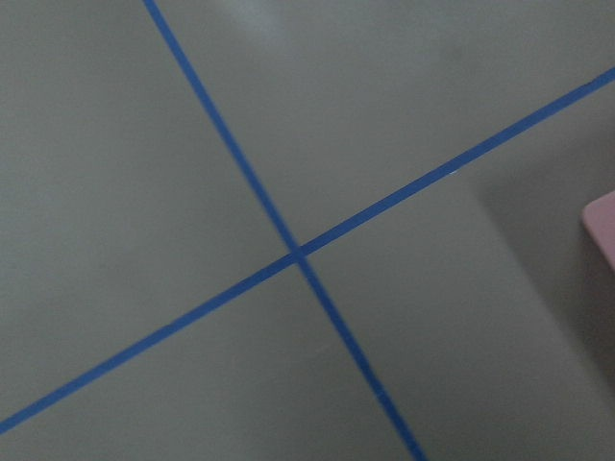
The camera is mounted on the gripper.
(1) Can you estimate how far point (559, 355) is from point (360, 443) in mm?
Solution: Straight line: 182 mm.
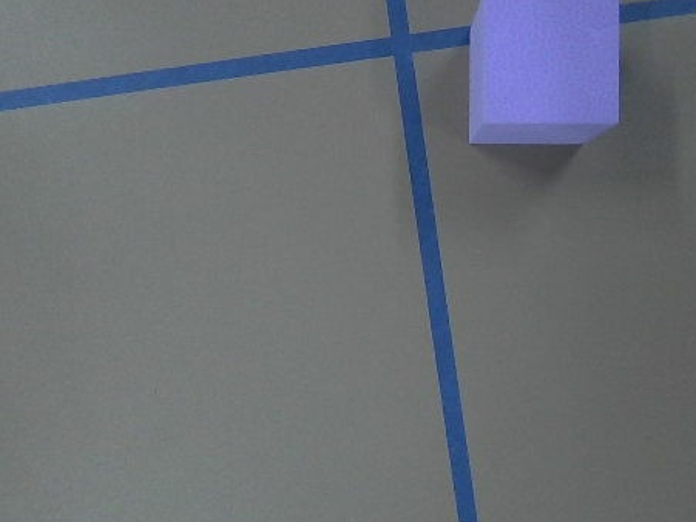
(2) Can you estimate how far point (491, 206) is from point (662, 249) in mm?
Solution: Straight line: 93 mm.
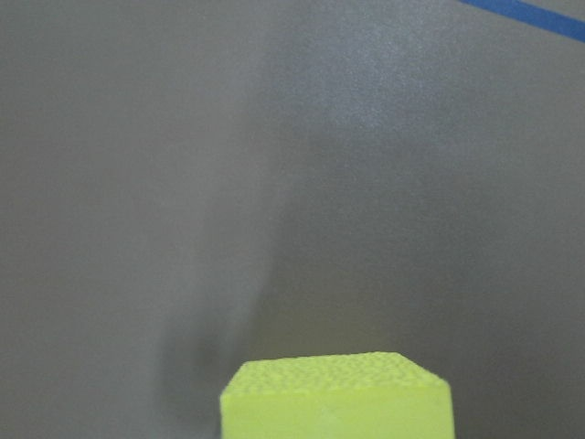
(3) Can you estimate how far point (517, 335) is from point (250, 421) in mm?
Solution: Straight line: 120 mm.
